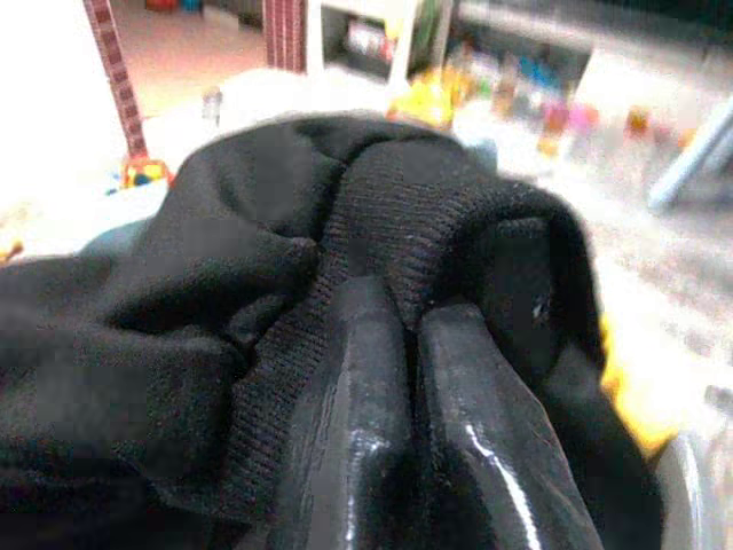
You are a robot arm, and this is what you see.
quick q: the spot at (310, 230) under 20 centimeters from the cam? Yes
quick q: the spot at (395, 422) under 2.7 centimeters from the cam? No
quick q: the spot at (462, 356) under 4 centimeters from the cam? No
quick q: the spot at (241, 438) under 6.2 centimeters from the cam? No
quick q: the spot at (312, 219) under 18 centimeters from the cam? Yes
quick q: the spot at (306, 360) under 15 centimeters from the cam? Yes
